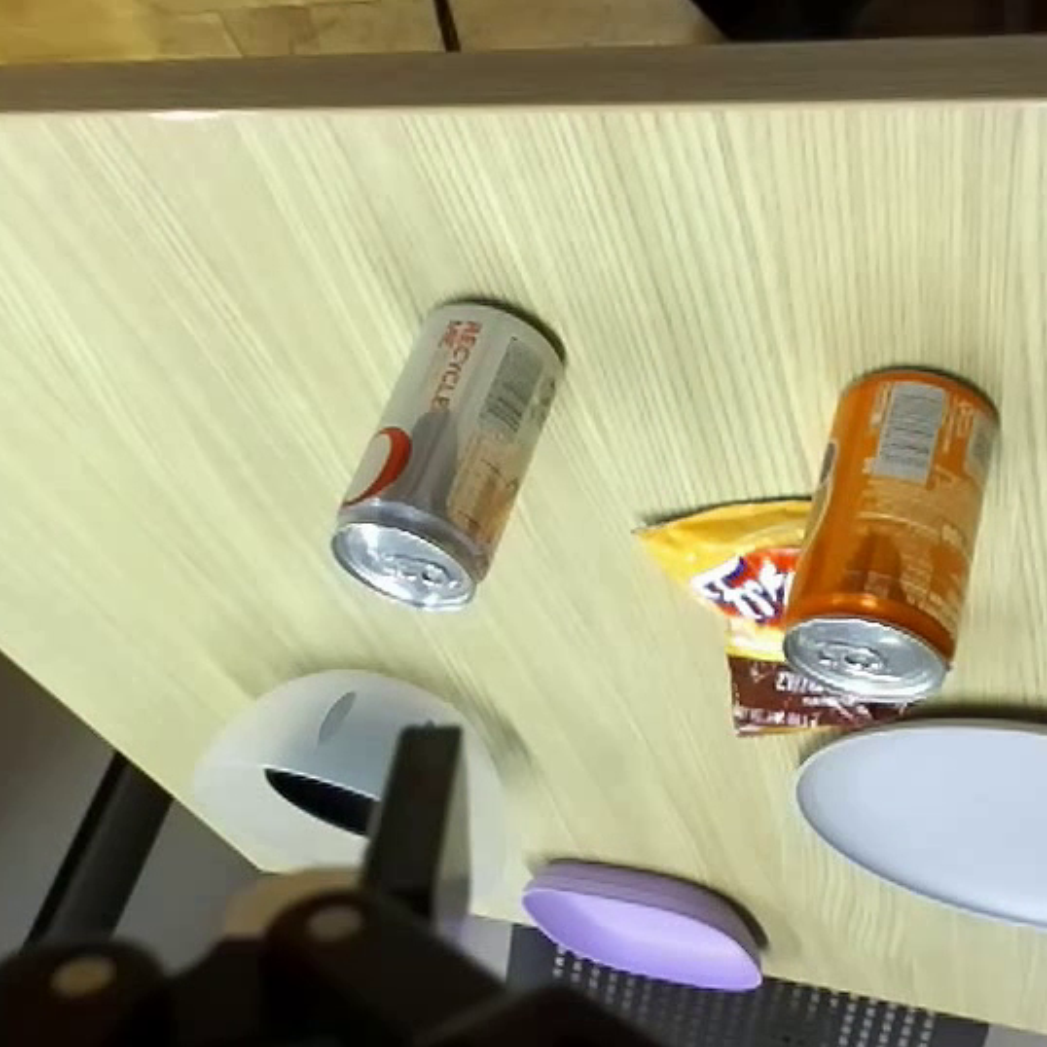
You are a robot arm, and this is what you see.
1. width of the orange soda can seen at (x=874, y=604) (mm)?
51 mm
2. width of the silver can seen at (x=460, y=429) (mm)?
51 mm
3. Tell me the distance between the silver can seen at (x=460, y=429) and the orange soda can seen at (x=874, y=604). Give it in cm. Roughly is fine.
15 cm
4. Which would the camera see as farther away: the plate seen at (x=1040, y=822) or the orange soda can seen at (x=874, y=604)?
The plate
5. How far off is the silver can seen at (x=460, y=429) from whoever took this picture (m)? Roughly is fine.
0.47 m
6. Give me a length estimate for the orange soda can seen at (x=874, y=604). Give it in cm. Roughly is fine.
11 cm
